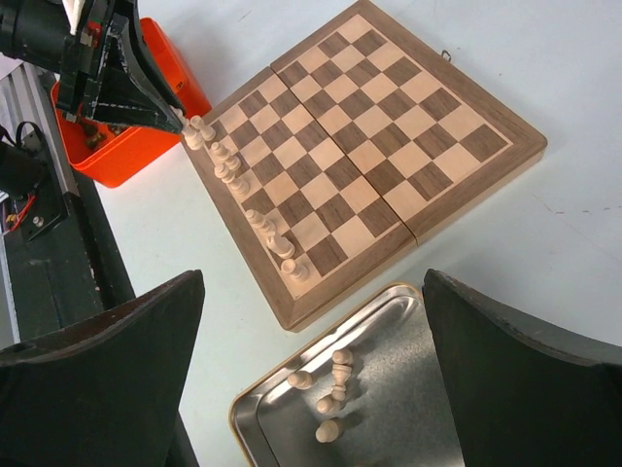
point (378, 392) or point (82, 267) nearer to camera Point (378, 392)
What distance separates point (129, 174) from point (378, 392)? 41.5 centimetres
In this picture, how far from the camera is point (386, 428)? 30.6 centimetres
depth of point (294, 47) 46.2 centimetres
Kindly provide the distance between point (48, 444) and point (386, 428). 28.7 centimetres
